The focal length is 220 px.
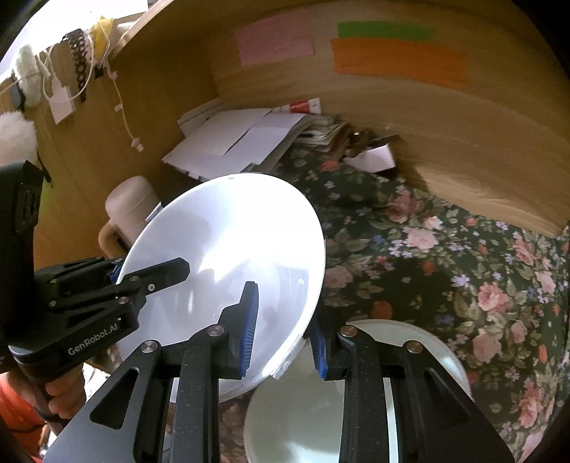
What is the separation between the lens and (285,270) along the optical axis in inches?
5.44

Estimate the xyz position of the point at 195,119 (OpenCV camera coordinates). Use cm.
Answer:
(-16.2, -22.7, 36.2)

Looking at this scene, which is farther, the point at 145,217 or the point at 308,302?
the point at 145,217

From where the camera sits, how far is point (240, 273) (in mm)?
157

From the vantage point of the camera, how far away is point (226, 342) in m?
0.074

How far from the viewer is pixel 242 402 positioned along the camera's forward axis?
0.164m

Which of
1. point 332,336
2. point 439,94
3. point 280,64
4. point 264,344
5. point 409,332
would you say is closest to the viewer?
point 332,336

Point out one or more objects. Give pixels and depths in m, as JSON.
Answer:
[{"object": "white plate", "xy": [313, 413], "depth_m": 0.145}, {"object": "floral cloth", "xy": [445, 263], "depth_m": 0.228}]

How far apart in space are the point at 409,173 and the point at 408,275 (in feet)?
0.619

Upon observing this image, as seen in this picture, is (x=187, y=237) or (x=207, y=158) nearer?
(x=187, y=237)

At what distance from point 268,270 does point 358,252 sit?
166 mm

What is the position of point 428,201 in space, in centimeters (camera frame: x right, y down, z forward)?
(22.7, -5.3, 27.8)

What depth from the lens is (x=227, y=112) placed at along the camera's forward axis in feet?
1.139

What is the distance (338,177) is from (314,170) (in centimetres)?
3.2

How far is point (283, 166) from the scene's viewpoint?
0.923ft

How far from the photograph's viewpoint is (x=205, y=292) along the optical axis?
0.519 feet

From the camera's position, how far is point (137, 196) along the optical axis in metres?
0.253

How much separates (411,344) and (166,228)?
0.173 meters
